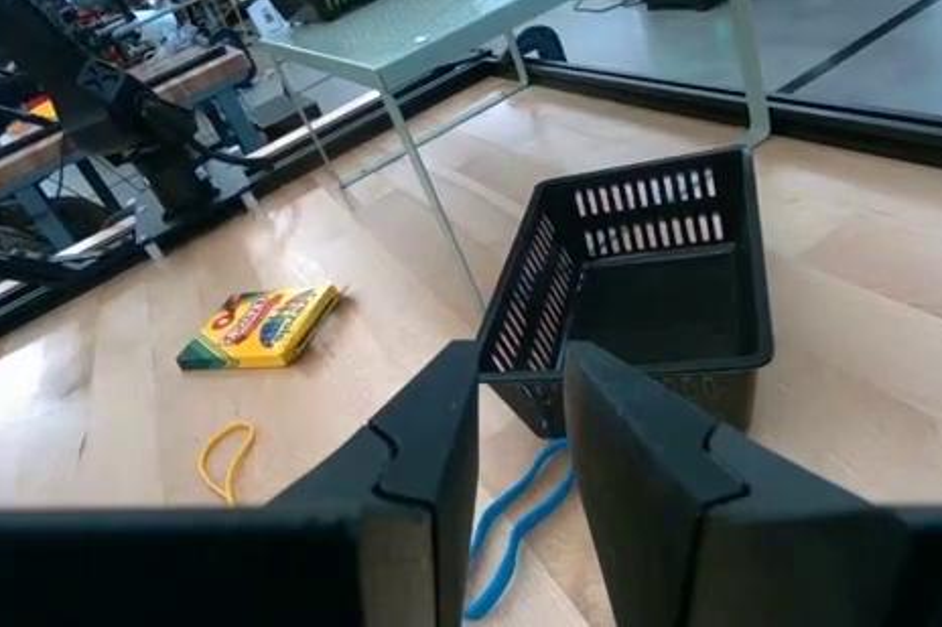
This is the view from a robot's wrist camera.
(1) Camera view: the box @ (x=254, y=335) left or right of the gripper?
Solution: Left
(2) Give the depth of the box @ (x=254, y=335) relative to the camera. In inches, please.
Solution: 17.2 inches
(3) L/R offset to the black basket @ (x=634, y=274) from the tips in inches?
Solution: 3.2 inches right
(4) Distance from the jaw tips to the black basket @ (x=634, y=274) along the approach axis in inches?
Solution: 9.4 inches
